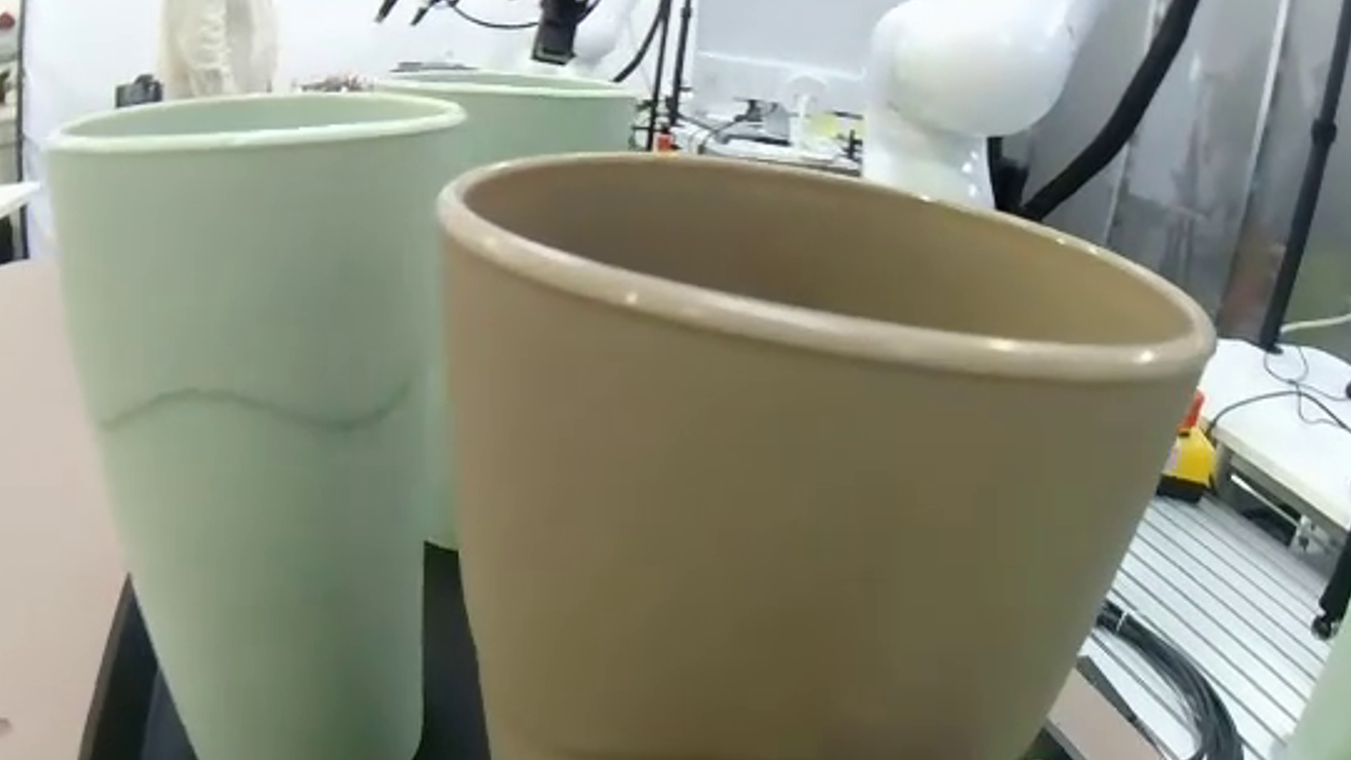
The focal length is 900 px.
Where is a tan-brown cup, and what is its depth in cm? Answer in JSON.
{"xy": [813, 442], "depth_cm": 6.0}
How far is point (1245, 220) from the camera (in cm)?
256.5
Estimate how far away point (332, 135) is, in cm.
12.2
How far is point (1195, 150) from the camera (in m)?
2.668
